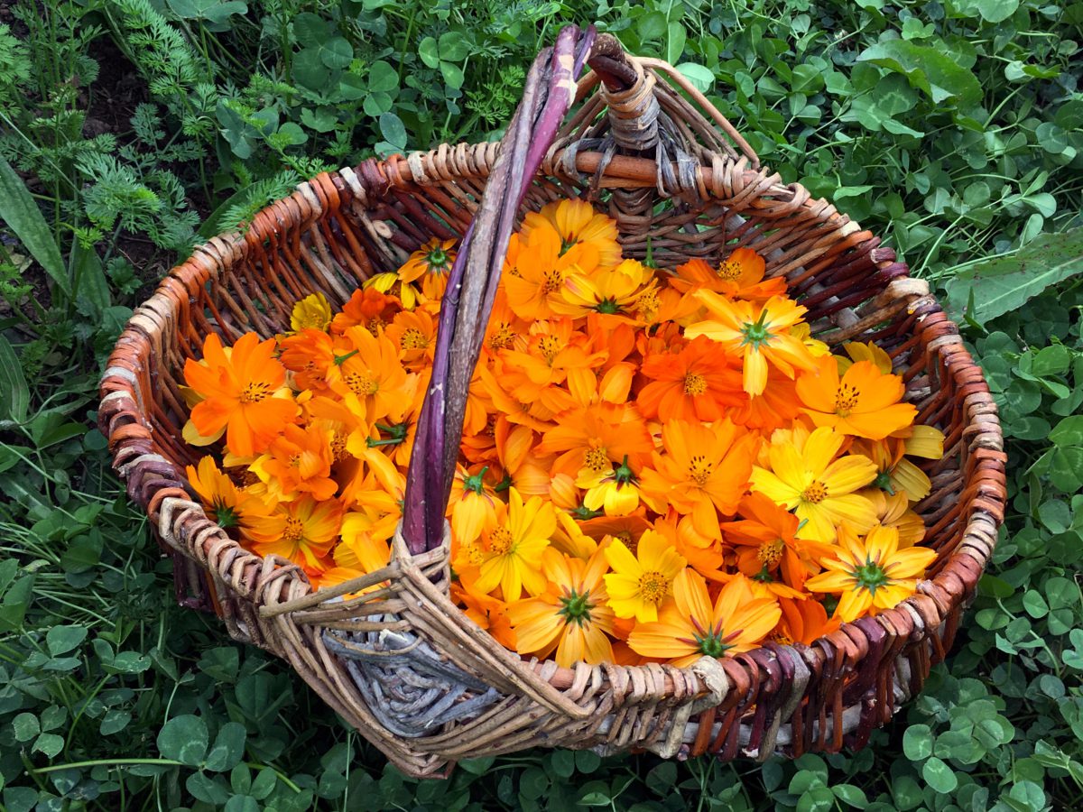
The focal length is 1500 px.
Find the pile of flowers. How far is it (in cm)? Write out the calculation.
Position in the image: (585, 449)
Edges: (189, 401), (926, 493)
Size in pixels = sqrt((926 - 189)^2 + (493 - 401)^2) = 743 px
Physical size ≈ 31.6 cm
Distance = focal length * physical size / size in pixels = 1500 * 31.6 / 743 = 63.8 cm
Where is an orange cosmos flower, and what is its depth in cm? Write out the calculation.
Position in the image: (706, 622)
Edges: (628, 640), (778, 605)
Size in pixels = sqrt((778 - 628)^2 + (640 - 605)^2) = 154 px
Physical size ≈ 6.0 cm
Distance = focal length * physical size / size in pixels = 1500 * 6.0 / 154 = 58.4 cm
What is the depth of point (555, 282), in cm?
68.1
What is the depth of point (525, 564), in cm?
60.1
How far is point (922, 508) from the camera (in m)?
0.658
